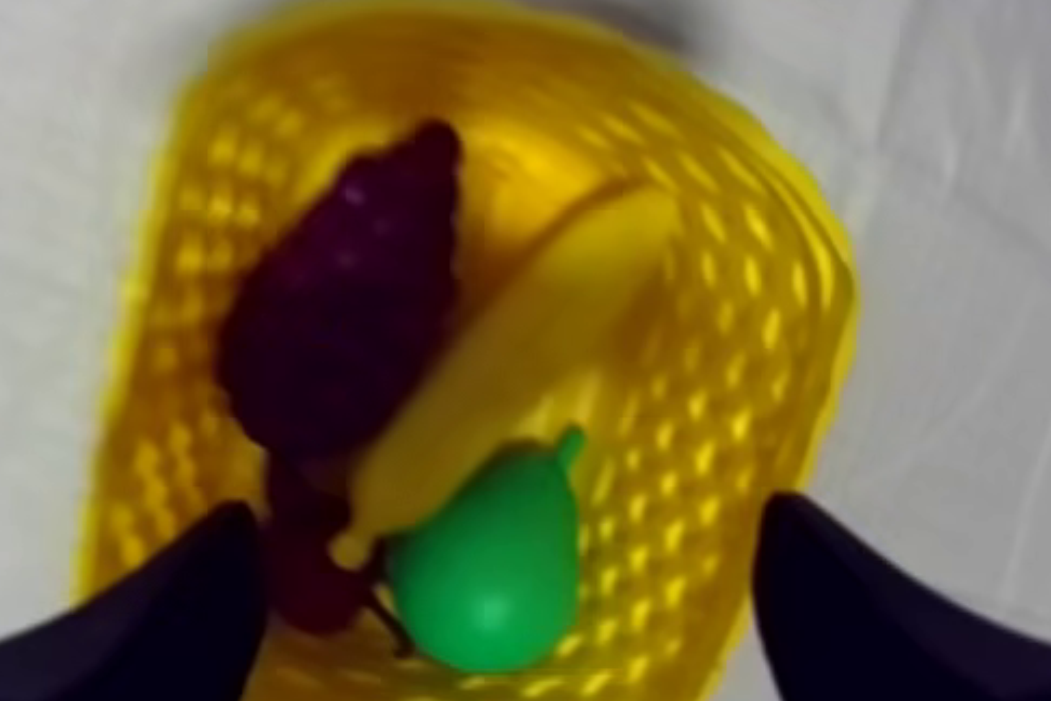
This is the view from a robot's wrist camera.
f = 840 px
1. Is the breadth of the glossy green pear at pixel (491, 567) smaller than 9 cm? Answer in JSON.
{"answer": true}
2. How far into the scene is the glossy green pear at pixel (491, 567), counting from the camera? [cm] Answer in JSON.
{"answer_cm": 25.2}
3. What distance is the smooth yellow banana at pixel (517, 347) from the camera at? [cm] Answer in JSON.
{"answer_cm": 26.3}
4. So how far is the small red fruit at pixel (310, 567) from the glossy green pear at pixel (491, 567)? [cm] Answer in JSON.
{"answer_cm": 5.7}
